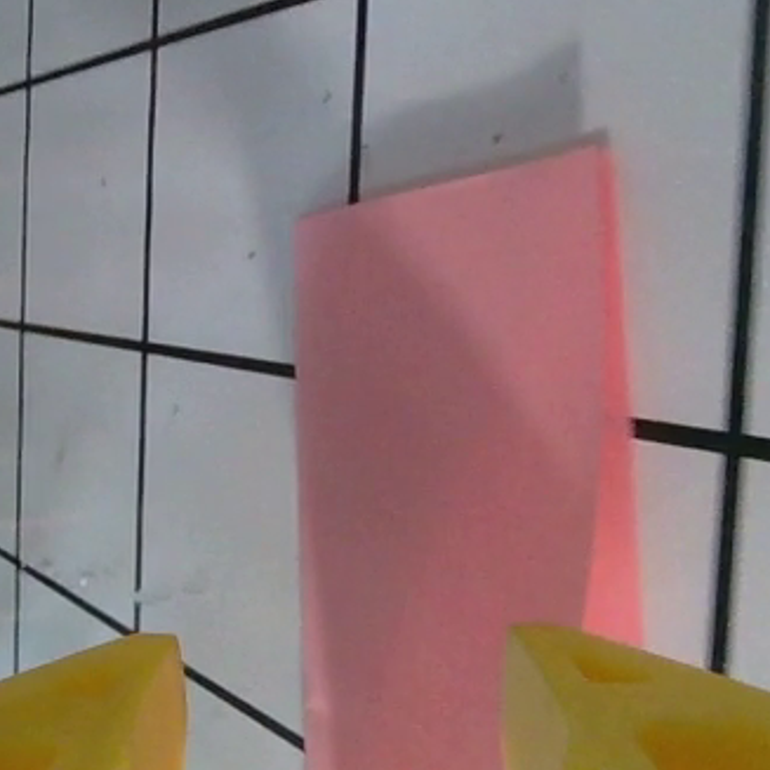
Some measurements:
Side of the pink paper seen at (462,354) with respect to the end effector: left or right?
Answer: Right
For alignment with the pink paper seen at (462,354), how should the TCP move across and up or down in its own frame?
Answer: 1.2 in right, 0.9 in down
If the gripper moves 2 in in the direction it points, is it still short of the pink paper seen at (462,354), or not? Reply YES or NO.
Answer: YES
